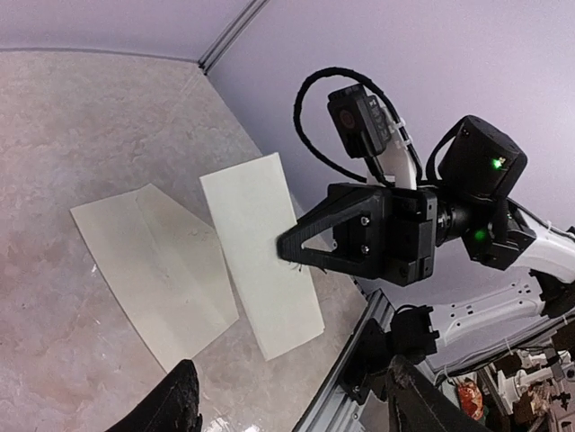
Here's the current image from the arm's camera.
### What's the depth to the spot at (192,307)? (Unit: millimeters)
366 millimeters

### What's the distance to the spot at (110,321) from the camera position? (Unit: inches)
11.1 inches

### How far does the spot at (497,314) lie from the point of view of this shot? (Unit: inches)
15.6 inches

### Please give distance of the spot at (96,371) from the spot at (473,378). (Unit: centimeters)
108.0 centimeters

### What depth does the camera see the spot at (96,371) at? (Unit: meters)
0.242 meters

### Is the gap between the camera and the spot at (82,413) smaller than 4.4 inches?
No

